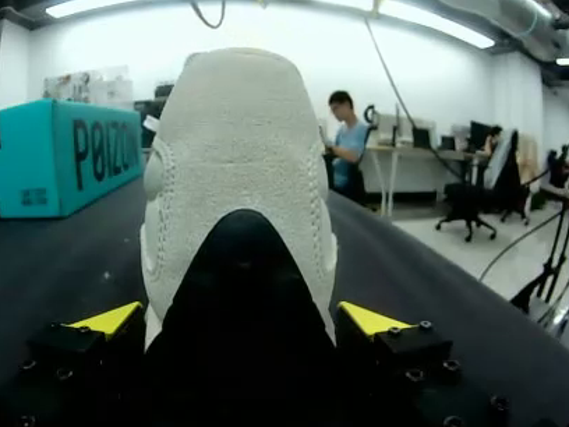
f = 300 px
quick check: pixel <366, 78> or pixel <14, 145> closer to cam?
Pixel <14, 145>, by the look of it.
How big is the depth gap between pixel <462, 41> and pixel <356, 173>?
I'd say 1.13 m.
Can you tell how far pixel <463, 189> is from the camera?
Close to 2.57 m.
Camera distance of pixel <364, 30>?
That's 3.13 m.
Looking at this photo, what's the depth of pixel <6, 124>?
It's roughly 0.24 m from the lens.
